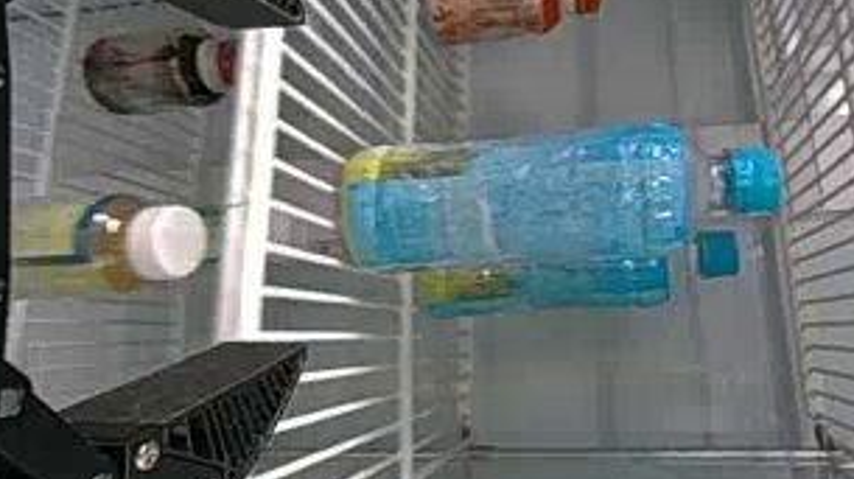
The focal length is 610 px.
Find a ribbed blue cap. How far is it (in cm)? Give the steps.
Pixel: (754, 166)
Edges: (756, 149), (756, 214)
Size in pixels = 214 - 149 = 65 px
Real size ≈ 3.0 cm
Depth = focal length × real size / size in pixels = 610 × 3.0 / 65 = 28.2 cm
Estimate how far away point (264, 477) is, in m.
0.22
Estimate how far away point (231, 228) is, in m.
0.22
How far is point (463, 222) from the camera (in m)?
0.28
